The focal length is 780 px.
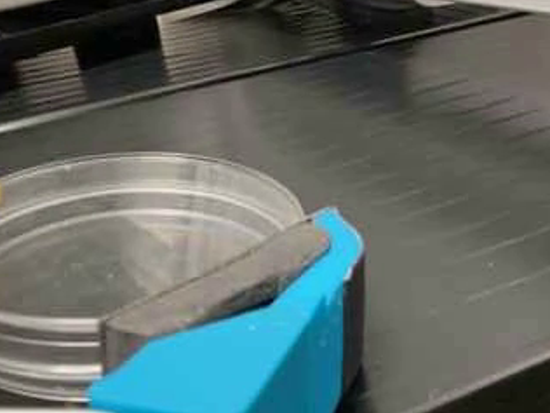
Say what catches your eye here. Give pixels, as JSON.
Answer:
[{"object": "petri dish", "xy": [110, 225]}]

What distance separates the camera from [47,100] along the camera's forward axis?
15.95 inches

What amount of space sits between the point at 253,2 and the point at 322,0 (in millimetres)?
50

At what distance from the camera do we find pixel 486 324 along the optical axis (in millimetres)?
192

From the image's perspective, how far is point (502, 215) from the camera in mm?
241

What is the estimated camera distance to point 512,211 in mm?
241

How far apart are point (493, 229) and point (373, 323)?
0.06m

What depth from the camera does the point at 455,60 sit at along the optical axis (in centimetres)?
39.1

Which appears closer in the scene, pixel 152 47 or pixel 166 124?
pixel 166 124

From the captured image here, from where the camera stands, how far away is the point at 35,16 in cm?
44.5

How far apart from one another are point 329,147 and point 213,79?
0.407 feet

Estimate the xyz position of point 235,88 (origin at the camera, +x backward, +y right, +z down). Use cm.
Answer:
(-39.0, -2.0, -5.9)

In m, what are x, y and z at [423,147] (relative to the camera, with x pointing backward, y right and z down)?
(-0.297, 0.057, -0.023)

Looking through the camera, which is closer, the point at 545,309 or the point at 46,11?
the point at 545,309

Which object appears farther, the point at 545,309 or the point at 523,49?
the point at 523,49

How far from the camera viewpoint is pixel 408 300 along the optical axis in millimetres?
205

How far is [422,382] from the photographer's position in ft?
0.58

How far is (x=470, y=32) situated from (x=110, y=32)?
21.1 centimetres
